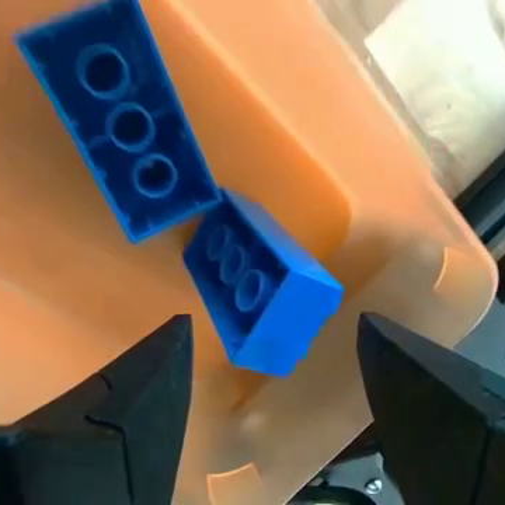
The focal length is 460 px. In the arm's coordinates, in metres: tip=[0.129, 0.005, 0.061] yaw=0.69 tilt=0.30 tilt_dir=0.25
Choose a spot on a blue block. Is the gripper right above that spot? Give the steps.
Blue block: pixel (271, 293)
Spot straight below the gripper: (252, 279)
Error right in the image ~ 0.004 m
Error up in the image ~ 0.000 m
Image right, in the arm's axes = (cos(yaw), sin(yaw)) = (cos(0.69), sin(0.69)) = (0.771, 0.637)
Image up, in the arm's axes = (-sin(yaw), cos(yaw)) = (-0.637, 0.771)
Move = error right * image right + error up * image up = 0.004 * (0.771, 0.637) + 0.000 * (-0.637, 0.771) = (0.003, 0.003) m
Target = tip + move = (0.129, 0.005) + (0.003, 0.003) = (0.132, 0.008) m
Length of the move = sqrt(0.003**2 + 0.003**2) = 0.004 m
Lined up (within 0.02 m)? 0.004 < 0.02, so yes
